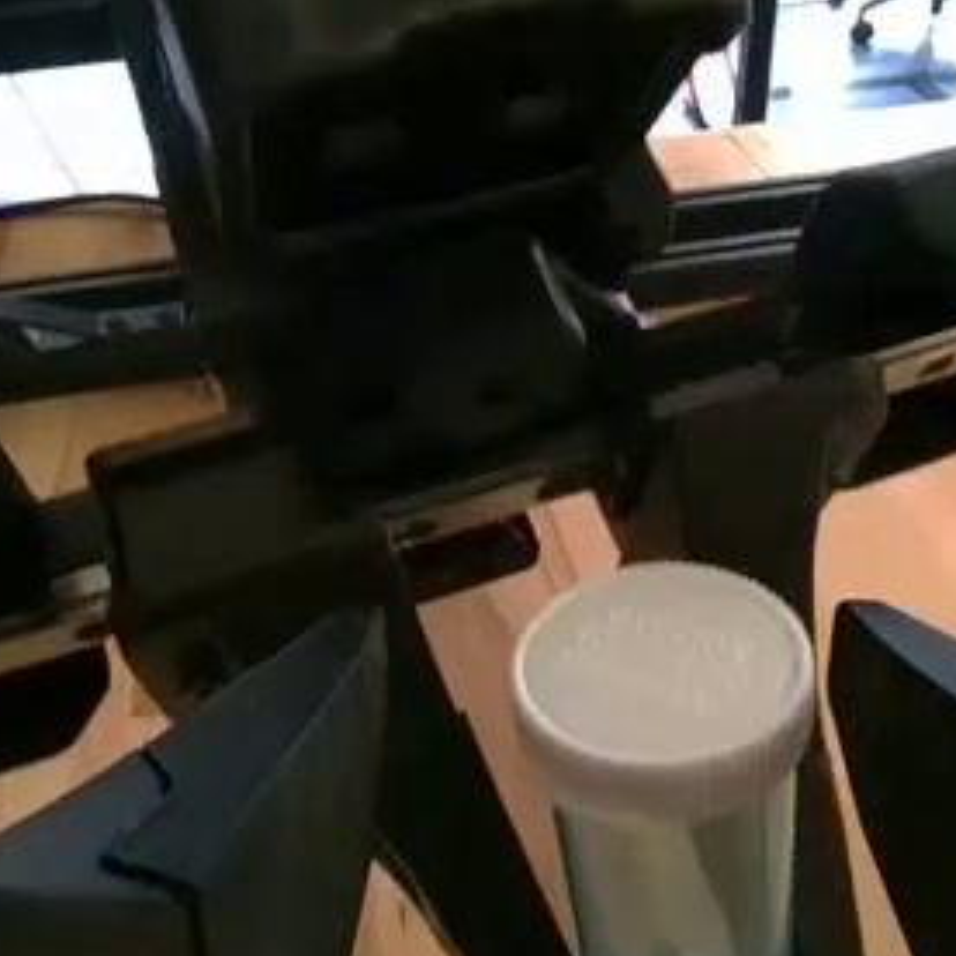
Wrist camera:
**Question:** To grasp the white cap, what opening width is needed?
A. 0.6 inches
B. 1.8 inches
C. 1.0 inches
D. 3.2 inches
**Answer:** C

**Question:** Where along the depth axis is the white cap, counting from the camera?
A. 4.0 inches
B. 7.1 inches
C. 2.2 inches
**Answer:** A

